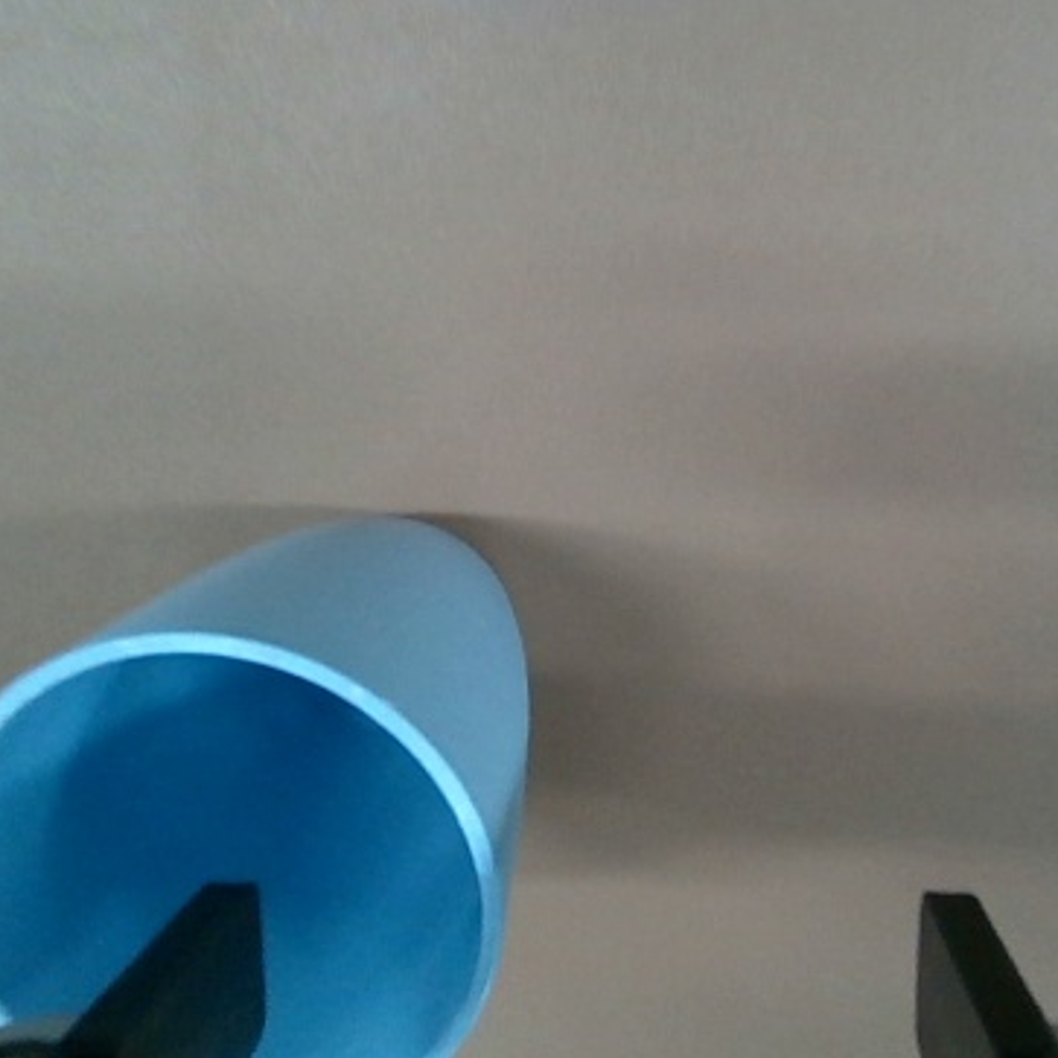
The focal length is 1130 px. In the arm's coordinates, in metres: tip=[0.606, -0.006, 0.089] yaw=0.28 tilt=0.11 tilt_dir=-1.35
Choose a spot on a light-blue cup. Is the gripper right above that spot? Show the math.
Light-blue cup: at (295, 727)
Going straight down, the gripper lands at: (624, 681)
Error right in the image ~ -0.072 m
Error up in the image ~ -0.006 m
Image right, in the arm's axes = (cos(yaw), sin(yaw)) = (cos(0.28), sin(0.28)) = (0.961, 0.276)
Image up, in the arm's axes = (-sin(yaw), cos(yaw)) = (-0.276, 0.961)
Move = error right * image right + error up * image up = -0.072 * (0.961, 0.276) + (-0.006) * (-0.276, 0.961) = (-0.068, -0.026) m
New position = tip + move = (0.606, -0.006) + (-0.068, -0.026) = (0.538, -0.032) m
Length of the move = sqrt((-0.068)**2 + (-0.026)**2) = 0.073 m
Lined up (within 0.02 m)? 0.073 >= 0.02, so no
